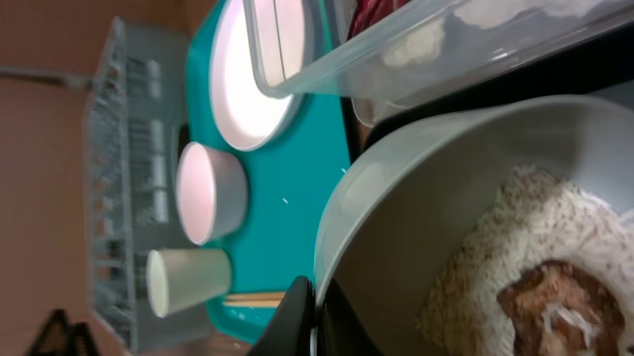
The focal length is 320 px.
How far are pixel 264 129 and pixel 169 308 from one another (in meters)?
0.223

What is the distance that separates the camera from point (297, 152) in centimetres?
30.7

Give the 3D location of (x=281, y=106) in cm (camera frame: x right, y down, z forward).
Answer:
(-3.2, -7.0, 32.0)

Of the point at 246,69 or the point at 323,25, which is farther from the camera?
the point at 246,69

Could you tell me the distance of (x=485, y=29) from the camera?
0.166 m

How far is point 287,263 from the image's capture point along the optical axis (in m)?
0.319

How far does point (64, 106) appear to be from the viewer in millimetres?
937

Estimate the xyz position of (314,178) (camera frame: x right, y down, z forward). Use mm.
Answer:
(0, 2, 288)

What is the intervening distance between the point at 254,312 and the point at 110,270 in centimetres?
58.4

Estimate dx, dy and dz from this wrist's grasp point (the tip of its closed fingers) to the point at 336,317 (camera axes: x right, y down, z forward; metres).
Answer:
(0.005, -0.005, -0.027)

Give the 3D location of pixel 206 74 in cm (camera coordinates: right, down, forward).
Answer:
(-15.9, -15.1, 47.5)

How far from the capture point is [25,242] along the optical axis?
2.706 ft

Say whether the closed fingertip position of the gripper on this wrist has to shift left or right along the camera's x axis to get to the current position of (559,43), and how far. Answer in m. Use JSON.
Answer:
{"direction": "right", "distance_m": 0.110}

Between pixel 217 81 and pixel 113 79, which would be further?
pixel 113 79

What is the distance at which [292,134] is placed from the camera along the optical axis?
1.025 feet

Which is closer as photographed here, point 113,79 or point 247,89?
point 247,89

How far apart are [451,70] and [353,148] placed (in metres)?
0.090

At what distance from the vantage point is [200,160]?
0.389 meters

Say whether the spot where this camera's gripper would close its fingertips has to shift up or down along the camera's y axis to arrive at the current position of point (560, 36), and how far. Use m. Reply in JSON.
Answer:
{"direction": "up", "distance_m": 0.099}

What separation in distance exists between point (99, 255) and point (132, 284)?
1.621ft

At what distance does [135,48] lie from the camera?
0.469 m

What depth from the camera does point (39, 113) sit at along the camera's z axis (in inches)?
35.25

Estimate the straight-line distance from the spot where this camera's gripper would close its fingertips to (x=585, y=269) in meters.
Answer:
0.101

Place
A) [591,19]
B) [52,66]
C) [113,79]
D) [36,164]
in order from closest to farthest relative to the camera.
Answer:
[591,19] → [113,79] → [52,66] → [36,164]

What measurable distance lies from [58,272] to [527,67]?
1099 mm

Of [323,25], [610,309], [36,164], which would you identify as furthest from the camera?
[36,164]
